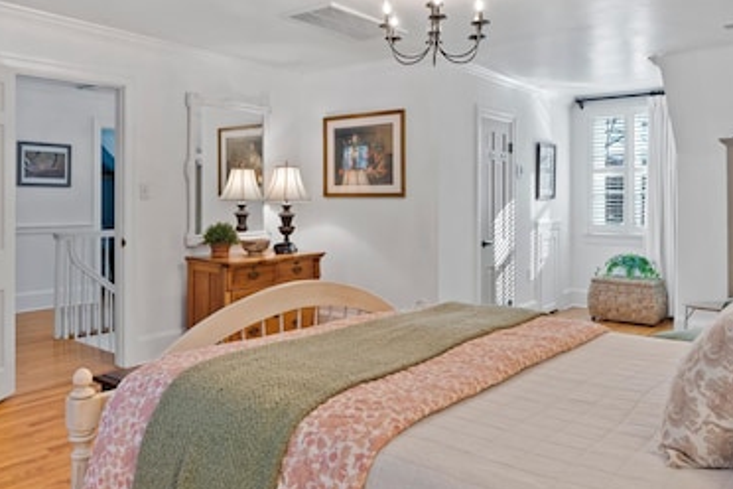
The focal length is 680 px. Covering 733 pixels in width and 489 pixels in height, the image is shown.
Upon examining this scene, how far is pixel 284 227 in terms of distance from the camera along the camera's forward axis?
5393 mm

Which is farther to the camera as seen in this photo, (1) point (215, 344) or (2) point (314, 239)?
(2) point (314, 239)

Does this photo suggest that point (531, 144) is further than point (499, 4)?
Yes

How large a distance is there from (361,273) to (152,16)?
273 centimetres

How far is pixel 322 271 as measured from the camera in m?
5.99

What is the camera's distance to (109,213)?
24.8ft

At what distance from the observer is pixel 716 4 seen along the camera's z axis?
3.97 m

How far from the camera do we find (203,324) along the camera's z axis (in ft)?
7.20

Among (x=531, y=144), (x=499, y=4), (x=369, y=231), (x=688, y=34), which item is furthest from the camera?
(x=531, y=144)

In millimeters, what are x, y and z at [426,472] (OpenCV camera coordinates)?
(109, 423, 1306)

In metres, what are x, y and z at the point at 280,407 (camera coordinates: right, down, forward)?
(-0.19, 0.36, 1.51)

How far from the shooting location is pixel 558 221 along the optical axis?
743 cm

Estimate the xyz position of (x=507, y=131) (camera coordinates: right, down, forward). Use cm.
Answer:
(131, -107, 644)

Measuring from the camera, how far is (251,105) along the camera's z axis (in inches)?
213

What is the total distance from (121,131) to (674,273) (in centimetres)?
515

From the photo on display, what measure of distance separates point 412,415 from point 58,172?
6.55m

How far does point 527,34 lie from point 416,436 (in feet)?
12.5

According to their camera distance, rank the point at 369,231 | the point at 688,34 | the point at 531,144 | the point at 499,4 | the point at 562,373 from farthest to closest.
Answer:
the point at 531,144 > the point at 369,231 > the point at 688,34 > the point at 499,4 > the point at 562,373

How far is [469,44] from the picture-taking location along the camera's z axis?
4.94 m

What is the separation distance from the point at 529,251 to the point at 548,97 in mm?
1632

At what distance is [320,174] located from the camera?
593 cm

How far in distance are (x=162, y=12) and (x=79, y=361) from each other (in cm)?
255
